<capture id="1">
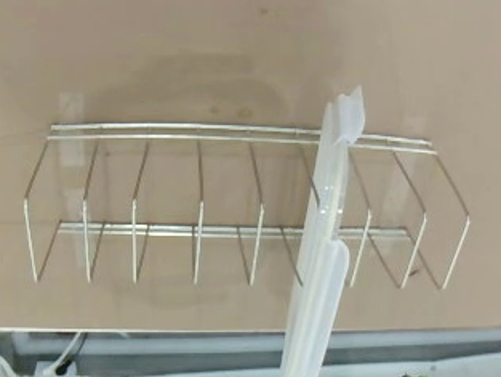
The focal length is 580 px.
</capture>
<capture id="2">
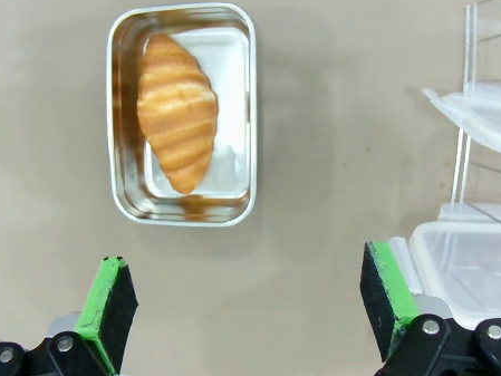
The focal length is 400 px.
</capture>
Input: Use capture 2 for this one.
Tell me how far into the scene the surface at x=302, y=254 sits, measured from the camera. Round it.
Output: 40 cm
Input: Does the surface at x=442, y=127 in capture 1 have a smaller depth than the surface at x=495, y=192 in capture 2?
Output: No
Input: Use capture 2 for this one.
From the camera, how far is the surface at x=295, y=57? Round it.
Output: 36 cm
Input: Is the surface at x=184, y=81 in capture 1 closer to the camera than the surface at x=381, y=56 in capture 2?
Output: No
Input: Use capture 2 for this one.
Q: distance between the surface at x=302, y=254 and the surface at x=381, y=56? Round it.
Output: 20 cm
